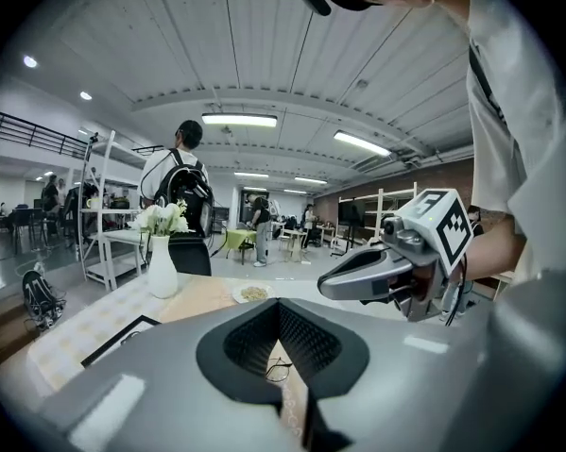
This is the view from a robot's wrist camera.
The spot at [326, 244] vs the spot at [344, 240]: how much deeper into the scene is the first? Use a full sentence.
Answer:
The spot at [326, 244] sits deeper in the scene than the spot at [344, 240], by 3.0 feet.
What's the range from the camera to the spot at [299, 130]? Use a full sentence.
Answer:
The spot at [299, 130] has a depth from the camera of 8.8 feet.
Depth estimate for the spot at [215, 264], please. Use a full sentence.
Answer:
The estimated depth of the spot at [215, 264] from the camera is 8.9 feet.
What is the distance between the camera and the spot at [283, 255]? Use a full sentence.
Answer:
The image puts the spot at [283, 255] at a depth of 12.5 feet.
